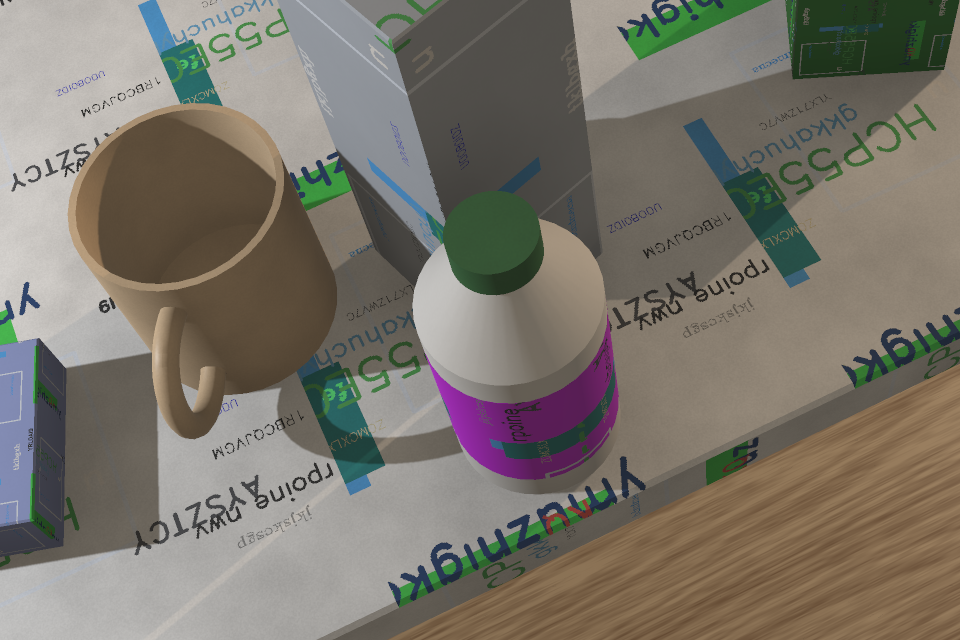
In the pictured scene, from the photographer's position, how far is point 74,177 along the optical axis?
2.140 feet

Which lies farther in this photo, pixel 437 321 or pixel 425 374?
pixel 425 374

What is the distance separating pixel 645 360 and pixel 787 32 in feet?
0.560

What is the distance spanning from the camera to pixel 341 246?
2.017 ft

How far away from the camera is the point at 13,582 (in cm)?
56.3

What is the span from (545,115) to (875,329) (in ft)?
0.541

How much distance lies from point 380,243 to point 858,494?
3.245ft

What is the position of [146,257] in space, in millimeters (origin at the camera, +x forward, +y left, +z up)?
(600, 138, 26)

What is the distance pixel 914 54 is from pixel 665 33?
4.23 inches

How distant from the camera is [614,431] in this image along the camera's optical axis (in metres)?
0.548

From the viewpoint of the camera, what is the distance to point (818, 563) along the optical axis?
143.7 centimetres

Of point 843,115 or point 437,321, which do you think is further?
point 843,115

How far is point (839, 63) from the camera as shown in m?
0.612

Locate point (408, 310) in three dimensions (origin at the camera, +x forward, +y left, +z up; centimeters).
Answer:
(59.5, 2.9, 0.4)

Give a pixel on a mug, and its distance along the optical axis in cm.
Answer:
(189, 224), 61.1 cm

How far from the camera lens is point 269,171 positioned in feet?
1.870

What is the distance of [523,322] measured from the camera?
0.457m

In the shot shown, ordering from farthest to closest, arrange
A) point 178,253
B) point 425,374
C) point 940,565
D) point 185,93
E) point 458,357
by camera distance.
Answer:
1. point 940,565
2. point 185,93
3. point 178,253
4. point 425,374
5. point 458,357
